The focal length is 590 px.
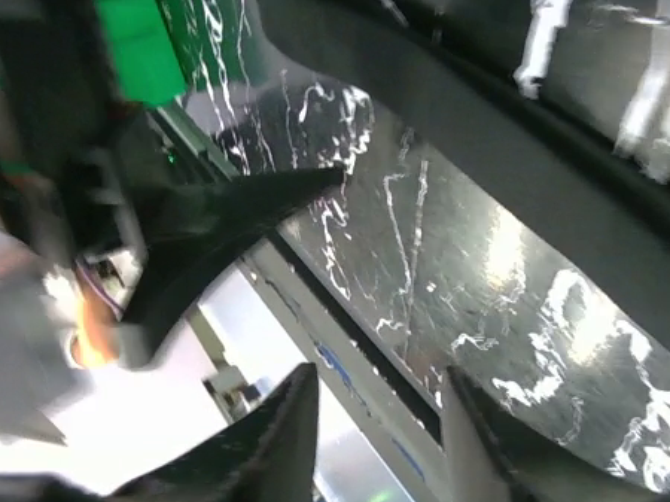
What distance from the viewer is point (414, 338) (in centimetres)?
32.2

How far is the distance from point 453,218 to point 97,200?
0.434ft

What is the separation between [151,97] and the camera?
47.8cm

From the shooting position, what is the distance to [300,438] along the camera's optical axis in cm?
10.9

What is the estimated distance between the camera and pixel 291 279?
480 millimetres

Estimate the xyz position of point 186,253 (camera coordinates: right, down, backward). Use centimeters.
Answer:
(-5.3, 0.1, -21.5)

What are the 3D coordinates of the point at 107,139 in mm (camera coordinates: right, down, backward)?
(-76, -37, -206)

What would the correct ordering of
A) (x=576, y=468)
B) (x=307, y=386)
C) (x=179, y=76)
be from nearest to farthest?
1. (x=576, y=468)
2. (x=307, y=386)
3. (x=179, y=76)

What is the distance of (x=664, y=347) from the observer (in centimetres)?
15.6

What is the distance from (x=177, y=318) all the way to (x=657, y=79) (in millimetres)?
162

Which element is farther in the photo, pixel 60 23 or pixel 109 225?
pixel 109 225

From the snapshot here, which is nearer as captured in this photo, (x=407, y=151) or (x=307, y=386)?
(x=307, y=386)

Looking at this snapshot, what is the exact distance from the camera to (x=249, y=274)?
1.939ft

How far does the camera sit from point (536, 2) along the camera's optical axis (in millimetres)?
155

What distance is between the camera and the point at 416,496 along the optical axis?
0.444 m

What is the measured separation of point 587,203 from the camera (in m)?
0.159

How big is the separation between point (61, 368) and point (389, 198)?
0.580ft

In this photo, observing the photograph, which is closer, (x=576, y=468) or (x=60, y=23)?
(x=576, y=468)

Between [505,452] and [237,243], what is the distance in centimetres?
15.7

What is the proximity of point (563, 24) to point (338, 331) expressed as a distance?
1.009ft

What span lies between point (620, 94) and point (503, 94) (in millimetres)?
40

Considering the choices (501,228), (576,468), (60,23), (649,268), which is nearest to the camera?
(576,468)

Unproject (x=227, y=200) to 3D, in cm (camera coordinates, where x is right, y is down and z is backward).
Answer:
(-4.4, -2.0, -24.6)
